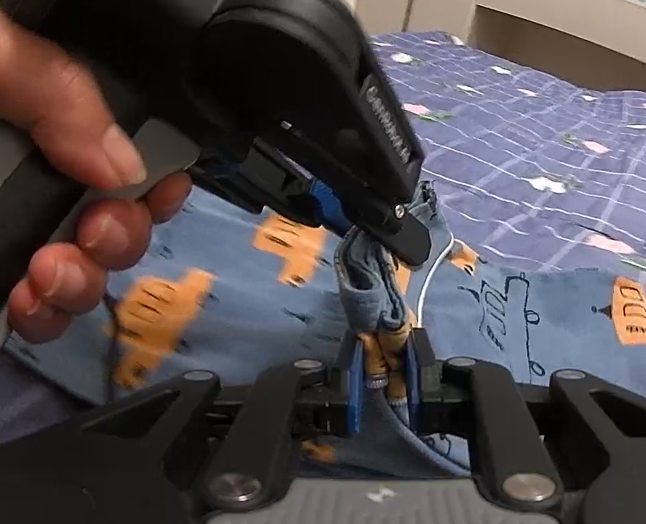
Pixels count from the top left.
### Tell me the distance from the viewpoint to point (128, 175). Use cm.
Maybe 11.3 centimetres.

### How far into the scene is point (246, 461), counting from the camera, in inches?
It's roughly 2.5 inches from the lens.

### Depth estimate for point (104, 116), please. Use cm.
Roughly 10.5 centimetres.

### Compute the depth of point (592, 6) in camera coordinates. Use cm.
That's 137.0 centimetres.

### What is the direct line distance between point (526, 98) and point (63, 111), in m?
The distance is about 0.925 metres.

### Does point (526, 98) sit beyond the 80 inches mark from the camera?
Nope.

